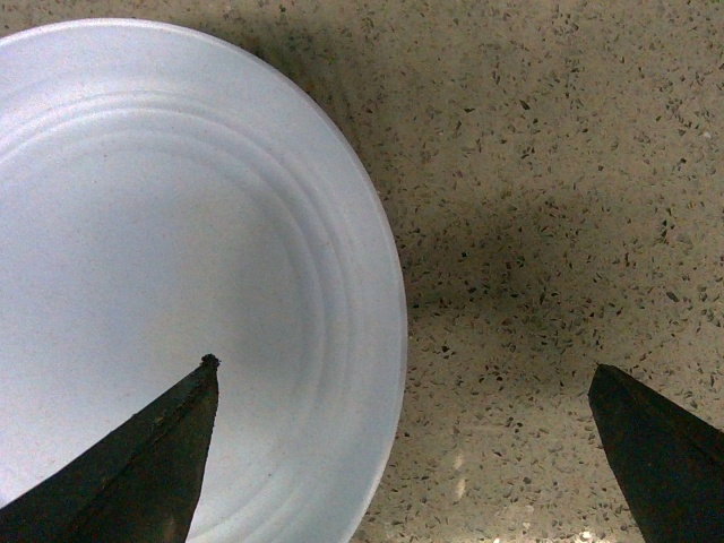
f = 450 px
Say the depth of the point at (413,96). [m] 0.170
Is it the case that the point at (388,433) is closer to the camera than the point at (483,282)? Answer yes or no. yes
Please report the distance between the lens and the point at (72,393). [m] 0.162
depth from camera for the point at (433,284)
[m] 0.160
